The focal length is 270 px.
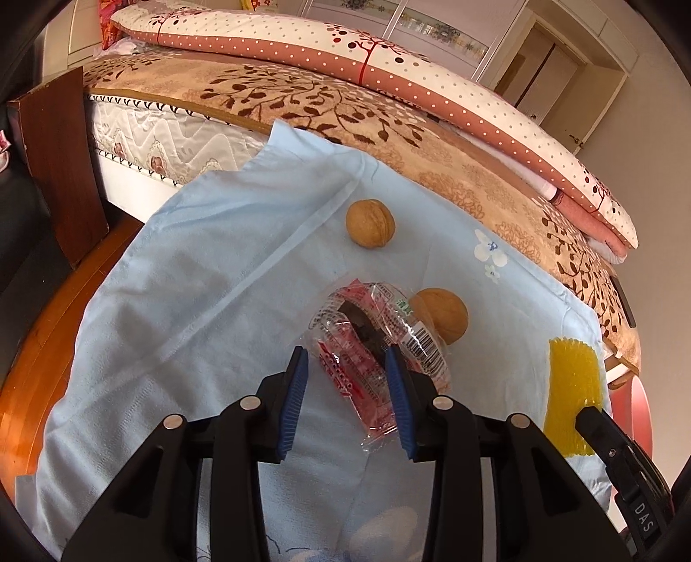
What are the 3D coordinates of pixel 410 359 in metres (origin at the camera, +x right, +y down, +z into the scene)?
(0.029, 0.034, 0.118)

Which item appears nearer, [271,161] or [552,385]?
[552,385]

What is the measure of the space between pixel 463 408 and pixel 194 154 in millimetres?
487

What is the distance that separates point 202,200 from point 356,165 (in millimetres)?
137

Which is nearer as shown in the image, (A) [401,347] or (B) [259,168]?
(A) [401,347]

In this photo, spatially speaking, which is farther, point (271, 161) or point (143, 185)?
point (143, 185)

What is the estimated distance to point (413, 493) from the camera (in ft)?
0.337

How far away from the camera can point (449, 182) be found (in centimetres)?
31.0

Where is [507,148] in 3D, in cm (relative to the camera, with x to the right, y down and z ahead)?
(32.6, -27.7, 41.5)

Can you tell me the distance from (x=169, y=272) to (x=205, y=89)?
0.357m

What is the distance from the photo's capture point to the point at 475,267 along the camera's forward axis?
22.8cm

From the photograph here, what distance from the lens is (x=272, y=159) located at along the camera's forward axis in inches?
7.76

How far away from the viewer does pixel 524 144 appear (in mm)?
387

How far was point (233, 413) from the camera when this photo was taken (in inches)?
2.76

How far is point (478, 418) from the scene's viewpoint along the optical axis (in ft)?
0.237

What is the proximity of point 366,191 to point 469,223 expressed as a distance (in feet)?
0.357

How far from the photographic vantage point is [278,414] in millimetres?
74

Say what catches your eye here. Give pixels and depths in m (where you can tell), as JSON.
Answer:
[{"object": "light blue cloth", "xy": [194, 303], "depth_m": 0.120}, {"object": "dark wooden board", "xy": [65, 164]}]
